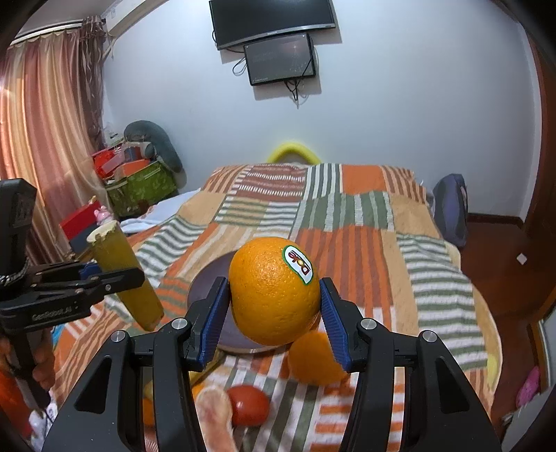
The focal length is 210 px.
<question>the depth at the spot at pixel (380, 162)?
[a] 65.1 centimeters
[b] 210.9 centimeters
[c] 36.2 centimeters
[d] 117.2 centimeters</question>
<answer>[d]</answer>
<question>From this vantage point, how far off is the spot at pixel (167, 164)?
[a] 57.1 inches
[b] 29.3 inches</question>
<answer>[a]</answer>
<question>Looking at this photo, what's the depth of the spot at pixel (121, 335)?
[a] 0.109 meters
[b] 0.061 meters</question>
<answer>[b]</answer>
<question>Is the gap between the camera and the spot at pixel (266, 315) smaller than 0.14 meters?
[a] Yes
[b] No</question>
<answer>[a]</answer>
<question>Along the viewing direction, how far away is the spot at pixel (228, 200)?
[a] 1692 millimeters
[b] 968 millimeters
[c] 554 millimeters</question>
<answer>[c]</answer>
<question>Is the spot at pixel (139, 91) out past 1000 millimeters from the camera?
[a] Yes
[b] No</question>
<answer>[a]</answer>
